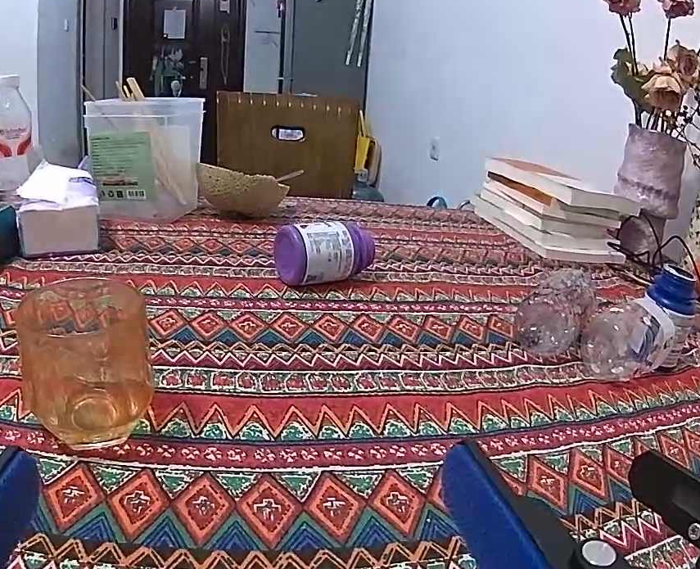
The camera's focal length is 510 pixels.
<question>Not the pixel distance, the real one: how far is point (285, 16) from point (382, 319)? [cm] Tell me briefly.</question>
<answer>The distance separating point (285, 16) and point (382, 319) is roughly 306.8 cm.</answer>
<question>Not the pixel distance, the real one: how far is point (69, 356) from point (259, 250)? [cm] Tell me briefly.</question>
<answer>The distance separating point (69, 356) and point (259, 250) is roughly 39.3 cm.</answer>
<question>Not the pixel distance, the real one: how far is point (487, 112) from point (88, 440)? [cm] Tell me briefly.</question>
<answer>The distance separating point (487, 112) and point (88, 440) is roughly 174.3 cm.</answer>
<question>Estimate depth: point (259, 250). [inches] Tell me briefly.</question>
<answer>The estimated depth of point (259, 250) from the camera is 24.1 in.</answer>
